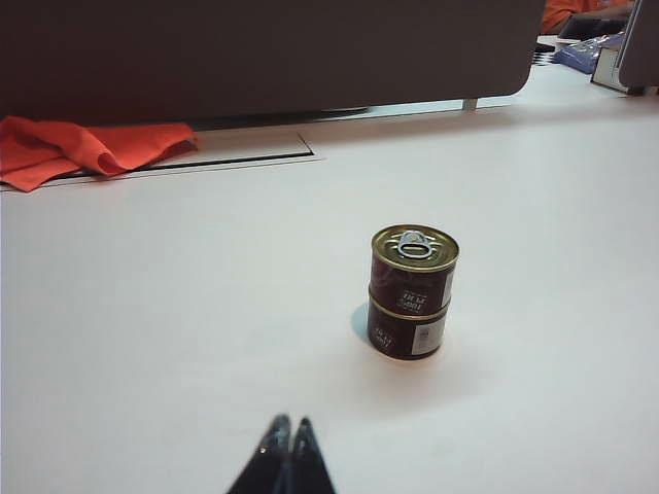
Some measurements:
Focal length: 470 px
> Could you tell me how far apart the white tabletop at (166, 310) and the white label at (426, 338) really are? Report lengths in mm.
191 mm
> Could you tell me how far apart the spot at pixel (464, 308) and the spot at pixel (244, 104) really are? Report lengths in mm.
475 mm
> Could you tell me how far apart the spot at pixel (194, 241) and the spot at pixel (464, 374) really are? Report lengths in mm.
266 mm
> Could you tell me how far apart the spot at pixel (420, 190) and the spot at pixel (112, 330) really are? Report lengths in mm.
345 mm
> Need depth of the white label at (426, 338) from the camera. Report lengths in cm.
30.0 cm
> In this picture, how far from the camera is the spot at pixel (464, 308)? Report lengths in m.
0.356 m
